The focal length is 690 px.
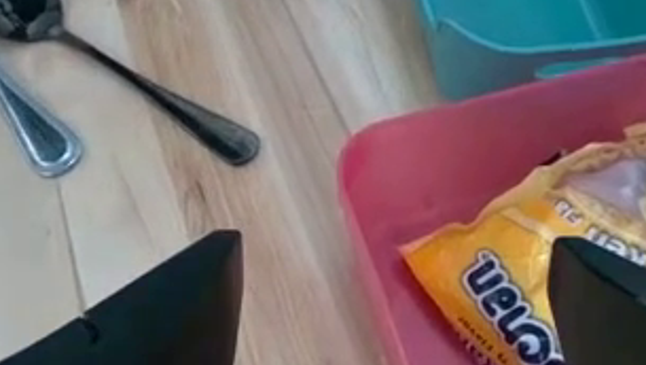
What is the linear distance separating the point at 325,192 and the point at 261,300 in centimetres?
5.1

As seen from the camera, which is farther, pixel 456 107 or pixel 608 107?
pixel 608 107

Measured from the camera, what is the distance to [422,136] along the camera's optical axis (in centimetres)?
23.0

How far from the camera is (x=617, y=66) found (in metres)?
0.23

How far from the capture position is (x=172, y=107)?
300mm

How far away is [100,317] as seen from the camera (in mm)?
77

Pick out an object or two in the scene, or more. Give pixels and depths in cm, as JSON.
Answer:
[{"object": "yellow packet", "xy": [519, 325], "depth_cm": 22.3}, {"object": "pink tray", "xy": [388, 217], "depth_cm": 26.4}]

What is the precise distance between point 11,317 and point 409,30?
20.8 cm

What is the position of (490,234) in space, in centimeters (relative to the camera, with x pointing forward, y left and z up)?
(24.3, -5.9, -1.8)

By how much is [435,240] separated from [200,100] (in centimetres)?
12.3

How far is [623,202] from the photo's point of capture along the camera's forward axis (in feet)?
0.77

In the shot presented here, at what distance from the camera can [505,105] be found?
0.753 feet

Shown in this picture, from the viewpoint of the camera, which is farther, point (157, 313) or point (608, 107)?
point (608, 107)

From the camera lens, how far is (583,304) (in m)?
0.09

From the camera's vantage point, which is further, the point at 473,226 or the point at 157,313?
the point at 473,226

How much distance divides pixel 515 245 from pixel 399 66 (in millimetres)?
111

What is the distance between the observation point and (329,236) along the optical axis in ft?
0.90

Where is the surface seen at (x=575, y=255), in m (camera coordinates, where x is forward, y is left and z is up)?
(0.096, -0.035, -0.010)
